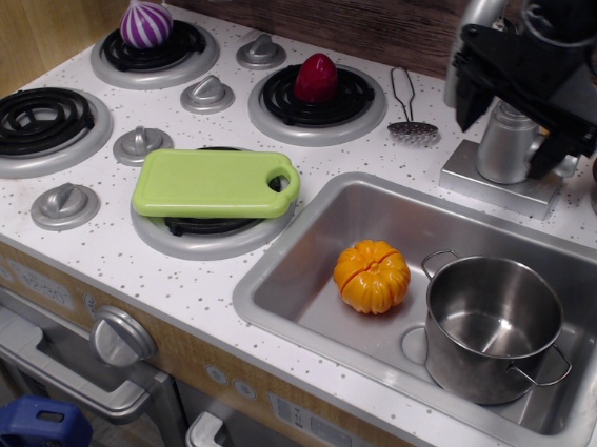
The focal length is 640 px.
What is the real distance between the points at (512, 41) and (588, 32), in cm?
6.0
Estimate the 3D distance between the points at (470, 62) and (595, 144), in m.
0.085
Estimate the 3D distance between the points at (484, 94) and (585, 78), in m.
0.063
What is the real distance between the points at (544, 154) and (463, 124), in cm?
6.0
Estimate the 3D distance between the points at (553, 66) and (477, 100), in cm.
7.0
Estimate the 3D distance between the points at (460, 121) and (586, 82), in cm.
8.4
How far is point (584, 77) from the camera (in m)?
0.354
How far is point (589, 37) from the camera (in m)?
0.307
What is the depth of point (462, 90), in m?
0.386
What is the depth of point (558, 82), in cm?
33.8
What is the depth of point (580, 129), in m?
0.354
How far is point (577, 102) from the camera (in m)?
0.347
